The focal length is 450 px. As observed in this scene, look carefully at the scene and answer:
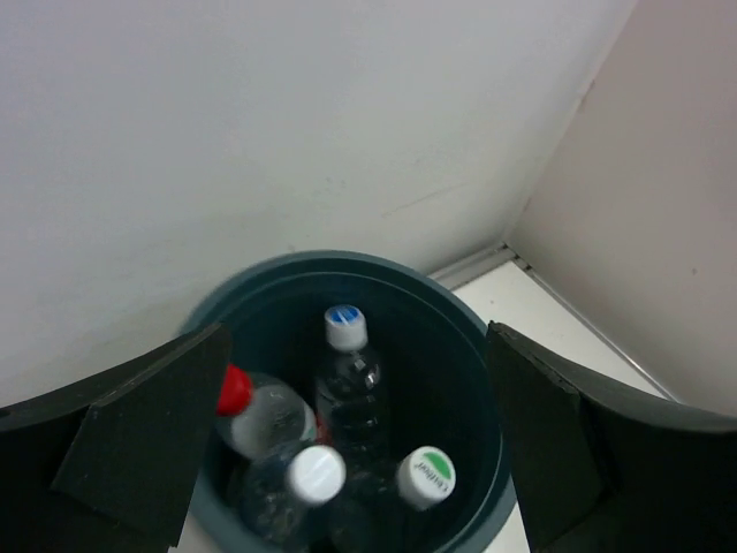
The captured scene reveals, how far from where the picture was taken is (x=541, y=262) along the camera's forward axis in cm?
86.4

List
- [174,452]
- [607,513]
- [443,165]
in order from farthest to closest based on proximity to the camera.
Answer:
[443,165], [174,452], [607,513]

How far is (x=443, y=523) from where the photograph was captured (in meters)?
0.283

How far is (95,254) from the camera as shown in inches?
14.17

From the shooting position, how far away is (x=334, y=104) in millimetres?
410

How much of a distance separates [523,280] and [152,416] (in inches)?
29.73

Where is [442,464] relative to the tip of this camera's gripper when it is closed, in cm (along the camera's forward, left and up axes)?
(12.9, -5.0, -9.8)

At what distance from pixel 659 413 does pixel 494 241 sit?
2.700ft

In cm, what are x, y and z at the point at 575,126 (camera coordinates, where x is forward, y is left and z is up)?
(73.1, -33.0, 24.6)

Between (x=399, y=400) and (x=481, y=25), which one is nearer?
(x=399, y=400)

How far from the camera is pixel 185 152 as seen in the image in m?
0.352

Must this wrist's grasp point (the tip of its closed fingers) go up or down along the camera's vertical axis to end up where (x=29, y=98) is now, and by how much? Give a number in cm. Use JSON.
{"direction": "up", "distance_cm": 12.4}

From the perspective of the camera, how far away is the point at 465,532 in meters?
0.250

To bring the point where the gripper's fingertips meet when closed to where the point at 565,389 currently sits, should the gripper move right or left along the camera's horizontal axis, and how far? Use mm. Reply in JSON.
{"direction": "right", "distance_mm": 44}

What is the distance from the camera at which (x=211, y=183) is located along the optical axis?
15.15 inches

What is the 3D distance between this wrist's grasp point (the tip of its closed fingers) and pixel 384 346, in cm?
26.4

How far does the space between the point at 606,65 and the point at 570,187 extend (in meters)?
0.194

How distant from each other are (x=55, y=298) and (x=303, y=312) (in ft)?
0.660

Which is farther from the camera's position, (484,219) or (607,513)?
(484,219)

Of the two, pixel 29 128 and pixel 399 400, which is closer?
pixel 29 128

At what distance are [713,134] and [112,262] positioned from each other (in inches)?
28.85

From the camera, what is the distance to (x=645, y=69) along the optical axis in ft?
2.071

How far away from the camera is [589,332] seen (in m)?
0.735

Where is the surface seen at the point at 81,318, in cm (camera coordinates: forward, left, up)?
(39.3, 25.7, -3.7)

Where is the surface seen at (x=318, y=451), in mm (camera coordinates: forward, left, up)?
(270, 33, -105)

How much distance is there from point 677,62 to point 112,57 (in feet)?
2.214

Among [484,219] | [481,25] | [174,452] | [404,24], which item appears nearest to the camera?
[174,452]
